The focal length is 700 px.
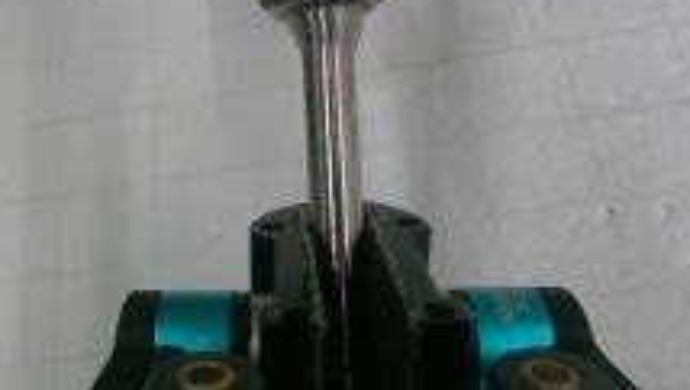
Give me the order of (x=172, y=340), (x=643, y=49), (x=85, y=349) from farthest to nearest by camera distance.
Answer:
(x=643, y=49) → (x=85, y=349) → (x=172, y=340)

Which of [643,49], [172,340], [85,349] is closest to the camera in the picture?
[172,340]

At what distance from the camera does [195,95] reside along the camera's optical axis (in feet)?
0.554

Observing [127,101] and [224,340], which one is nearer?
[224,340]

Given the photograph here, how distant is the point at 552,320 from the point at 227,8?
130 millimetres

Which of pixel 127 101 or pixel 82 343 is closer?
pixel 82 343

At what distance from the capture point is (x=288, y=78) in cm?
16.9

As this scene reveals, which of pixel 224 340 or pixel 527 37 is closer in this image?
pixel 224 340

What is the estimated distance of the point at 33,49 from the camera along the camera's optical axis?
179mm

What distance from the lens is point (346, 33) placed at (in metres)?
0.099

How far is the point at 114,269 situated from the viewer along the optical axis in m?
0.151

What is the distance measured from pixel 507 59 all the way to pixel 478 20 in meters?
0.013

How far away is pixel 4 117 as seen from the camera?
0.170 meters

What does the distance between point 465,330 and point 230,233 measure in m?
0.088

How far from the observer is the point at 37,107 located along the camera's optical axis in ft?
0.560

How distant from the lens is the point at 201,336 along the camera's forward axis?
0.245 feet

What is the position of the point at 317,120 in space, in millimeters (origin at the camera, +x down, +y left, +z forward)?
(-10, 4, 99)

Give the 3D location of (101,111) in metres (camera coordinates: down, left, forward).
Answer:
(-0.021, 0.060, 0.169)

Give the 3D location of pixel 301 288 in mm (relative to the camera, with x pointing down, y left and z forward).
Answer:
(11, 5, 82)

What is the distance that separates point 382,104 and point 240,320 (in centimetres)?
9.5

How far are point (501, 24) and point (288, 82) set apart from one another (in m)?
0.051

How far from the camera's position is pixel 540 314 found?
7.8 centimetres

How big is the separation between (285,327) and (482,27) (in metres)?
0.116
